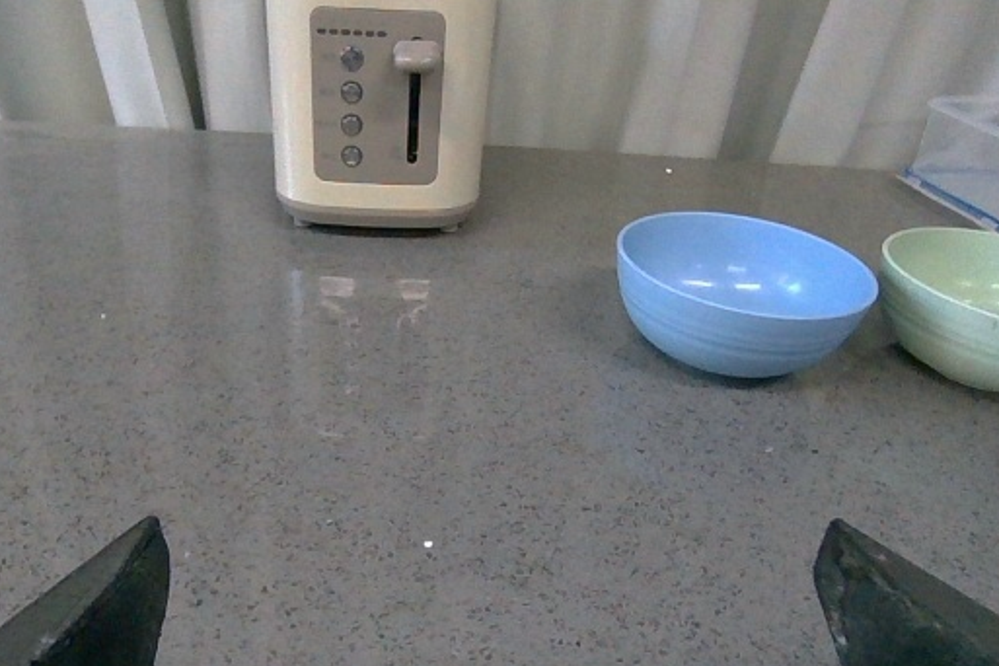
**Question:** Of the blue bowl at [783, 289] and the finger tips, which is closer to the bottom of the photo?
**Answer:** The finger tips

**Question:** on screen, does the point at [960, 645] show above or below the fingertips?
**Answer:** Below

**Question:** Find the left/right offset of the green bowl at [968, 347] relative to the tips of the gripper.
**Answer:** Right by 27.3 cm

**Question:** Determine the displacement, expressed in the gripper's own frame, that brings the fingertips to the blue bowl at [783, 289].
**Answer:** Right by 20.9 cm, down by 10.9 cm and forward by 34.1 cm

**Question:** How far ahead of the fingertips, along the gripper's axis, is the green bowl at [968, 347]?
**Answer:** Approx. 26.8 cm

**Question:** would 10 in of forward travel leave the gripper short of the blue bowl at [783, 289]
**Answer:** Yes

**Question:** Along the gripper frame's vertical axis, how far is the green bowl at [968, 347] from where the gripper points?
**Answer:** Down by 10.9 cm

